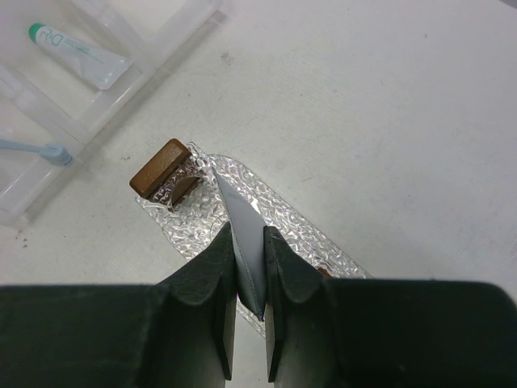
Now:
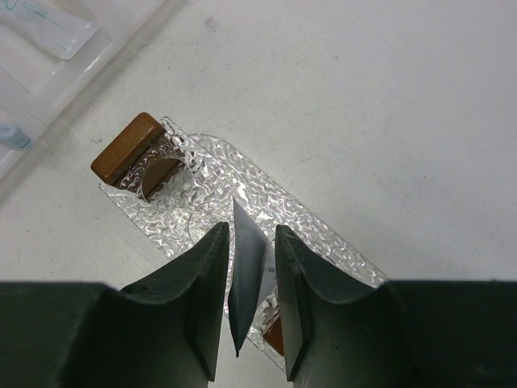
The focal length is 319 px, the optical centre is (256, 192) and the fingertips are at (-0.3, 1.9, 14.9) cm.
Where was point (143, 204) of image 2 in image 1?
[172, 214]
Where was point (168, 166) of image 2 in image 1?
[190, 182]
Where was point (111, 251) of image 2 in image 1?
[138, 255]
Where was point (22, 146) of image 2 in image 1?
[65, 163]
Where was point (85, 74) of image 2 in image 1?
[118, 102]
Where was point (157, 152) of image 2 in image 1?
[184, 171]
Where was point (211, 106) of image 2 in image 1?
[226, 130]
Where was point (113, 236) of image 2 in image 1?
[140, 242]
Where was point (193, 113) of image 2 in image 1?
[210, 136]
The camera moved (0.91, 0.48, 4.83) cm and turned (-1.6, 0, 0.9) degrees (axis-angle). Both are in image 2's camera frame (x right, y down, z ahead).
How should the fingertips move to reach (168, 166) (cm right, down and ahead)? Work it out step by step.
Match in image 1: (190, 182)
Lens distortion: small
Corrected for the turn = (190, 182) rotated by (1.6, 0, -0.9) degrees = (190, 174)
Shift in x = 190 − 168 = 22 px
Pixels from centre = 190 − 256 = -66 px
Depth = (focal length × move right − pixels from centre × move ahead) / shift = (319 × 0.91 − (-66) × 4.83) / 22 = (290.29 − (-318.78)) / 22 = 609.07 / 22 = 27.7 cm
Right of the camera = (x − centre x) × depth / focal length = (168 − 256) × 27.7 / 319 = -7.6 cm
Down from the camera = (y − centre y) × depth / focal length = (166 − 192) × 27.7 / 319 = -2.3 cm
Offset = (right, down, depth) − fingertips = (-7.6, -2.3, 27.7) − (-0.3, 1.9, 14.9) = (-7.3, -4.2, 12.8) cm
Between the fingers? no
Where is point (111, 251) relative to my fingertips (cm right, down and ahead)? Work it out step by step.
Match in image 1: (138, 255)
Lens distortion: small
Corrected for the turn = (138, 255) rotated by (1.6, 0, -0.9) degrees = (140, 248)
Shift in x = 140 − 111 = 29 px
Pixels from centre = 140 − 256 = -116 px
Depth = (focal length × move right − pixels from centre × move ahead) / shift = (319 × 0.91 − (-116) × 4.83) / 29 = (290.29 − (-560.28)) / 29 = 850.57 / 29 = 29.3 cm
Right of the camera = (x − centre x) × depth / focal length = (111 − 256) × 29.3 / 319 = -13.3 cm
Down from the camera = (y − centre y) × depth / focal length = (251 − 192) × 29.3 / 319 = 5.4 cm
Offset = (right, down, depth) − fingertips = (-13.3, 5.4, 29.3) − (-0.3, 1.9, 14.9) = (-13.0, 3.5, 14.4) cm
Between the fingers? no
